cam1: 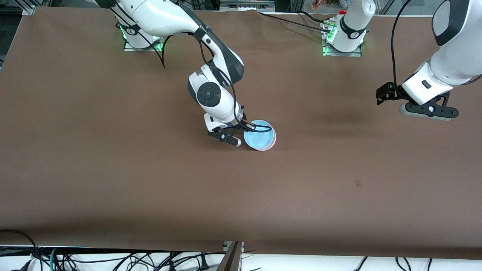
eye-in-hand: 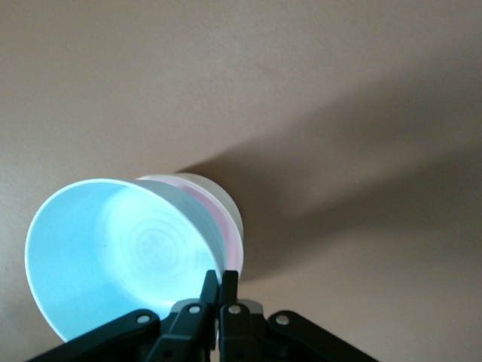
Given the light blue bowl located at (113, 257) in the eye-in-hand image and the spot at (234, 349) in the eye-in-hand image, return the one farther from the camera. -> the light blue bowl located at (113, 257) in the eye-in-hand image
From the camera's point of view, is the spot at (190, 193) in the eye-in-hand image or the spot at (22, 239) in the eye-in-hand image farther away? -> the spot at (22, 239) in the eye-in-hand image
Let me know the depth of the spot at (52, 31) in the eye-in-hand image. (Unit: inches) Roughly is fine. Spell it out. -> ten inches
